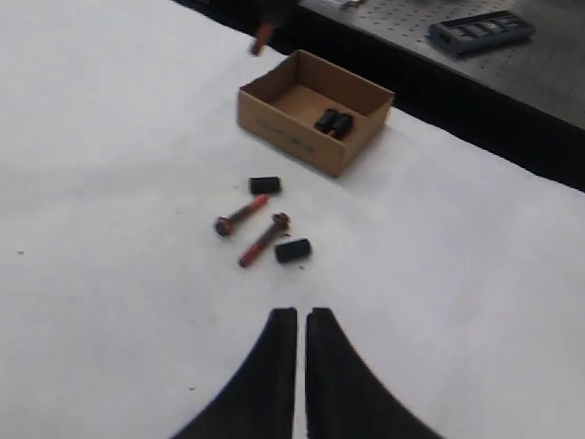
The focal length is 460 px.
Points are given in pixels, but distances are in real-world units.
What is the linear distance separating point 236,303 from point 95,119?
31.1 cm

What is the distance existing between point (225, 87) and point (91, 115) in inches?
7.15

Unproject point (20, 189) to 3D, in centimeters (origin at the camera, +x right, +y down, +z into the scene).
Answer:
(-28.1, -3.1, 48.5)

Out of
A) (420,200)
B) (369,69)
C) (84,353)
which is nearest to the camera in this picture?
(84,353)

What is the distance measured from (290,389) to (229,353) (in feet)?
1.076

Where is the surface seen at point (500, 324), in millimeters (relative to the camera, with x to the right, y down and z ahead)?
(202, 101, 452)

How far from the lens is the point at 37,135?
0.539 metres

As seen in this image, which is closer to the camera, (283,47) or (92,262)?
(92,262)

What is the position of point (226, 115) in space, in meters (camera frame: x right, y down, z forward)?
(-0.088, -0.139, 0.611)

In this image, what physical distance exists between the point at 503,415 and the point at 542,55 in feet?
1.971

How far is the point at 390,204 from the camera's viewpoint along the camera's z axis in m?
0.543

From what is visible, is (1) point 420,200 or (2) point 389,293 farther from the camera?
(1) point 420,200

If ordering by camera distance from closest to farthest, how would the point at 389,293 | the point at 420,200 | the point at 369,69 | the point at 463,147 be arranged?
1. the point at 389,293
2. the point at 420,200
3. the point at 463,147
4. the point at 369,69

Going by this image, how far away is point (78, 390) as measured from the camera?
36.5cm

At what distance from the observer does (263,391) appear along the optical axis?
0.079m

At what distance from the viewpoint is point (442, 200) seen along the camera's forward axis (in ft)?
1.837

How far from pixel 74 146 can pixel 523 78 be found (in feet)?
2.056

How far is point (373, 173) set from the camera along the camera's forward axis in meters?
0.576

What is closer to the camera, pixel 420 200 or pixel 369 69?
pixel 420 200

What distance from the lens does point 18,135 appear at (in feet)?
1.756

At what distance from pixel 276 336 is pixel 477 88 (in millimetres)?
656

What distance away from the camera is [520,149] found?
0.668 metres

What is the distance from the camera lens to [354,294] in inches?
17.88
